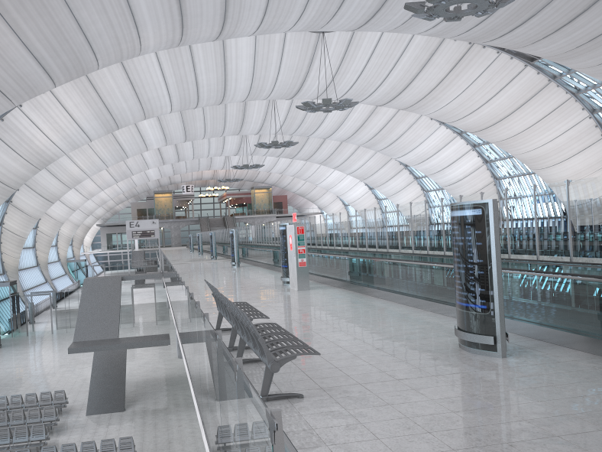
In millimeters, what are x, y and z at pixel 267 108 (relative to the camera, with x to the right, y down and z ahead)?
(-3206, -11097, 63902)

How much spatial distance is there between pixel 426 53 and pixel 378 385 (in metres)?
42.3

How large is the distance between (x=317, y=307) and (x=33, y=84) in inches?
824

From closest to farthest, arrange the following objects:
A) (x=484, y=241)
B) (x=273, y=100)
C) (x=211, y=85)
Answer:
(x=484, y=241) → (x=211, y=85) → (x=273, y=100)

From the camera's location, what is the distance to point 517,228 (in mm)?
12503

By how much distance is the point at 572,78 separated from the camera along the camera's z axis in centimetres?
4710

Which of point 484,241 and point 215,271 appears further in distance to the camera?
point 215,271

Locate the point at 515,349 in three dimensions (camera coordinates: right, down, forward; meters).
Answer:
(2.69, 1.54, 8.51)

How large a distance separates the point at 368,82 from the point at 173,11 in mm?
23128

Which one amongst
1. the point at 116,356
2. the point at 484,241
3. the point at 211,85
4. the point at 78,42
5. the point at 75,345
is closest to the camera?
the point at 484,241

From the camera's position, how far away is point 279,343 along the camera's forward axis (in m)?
7.20

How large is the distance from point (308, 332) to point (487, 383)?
4455 mm

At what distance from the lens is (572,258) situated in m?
10.9

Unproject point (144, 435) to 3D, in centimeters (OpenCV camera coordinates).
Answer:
(-529, 709, 2293)

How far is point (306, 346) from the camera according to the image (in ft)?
23.0

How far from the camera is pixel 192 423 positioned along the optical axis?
24093 mm

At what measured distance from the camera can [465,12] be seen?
24.7m

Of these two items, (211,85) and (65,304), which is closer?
(211,85)

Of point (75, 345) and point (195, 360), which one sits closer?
point (195, 360)

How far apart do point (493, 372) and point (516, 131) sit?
4888 cm

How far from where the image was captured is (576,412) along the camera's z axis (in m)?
5.64

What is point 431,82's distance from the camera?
161 ft

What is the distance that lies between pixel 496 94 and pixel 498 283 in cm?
4463
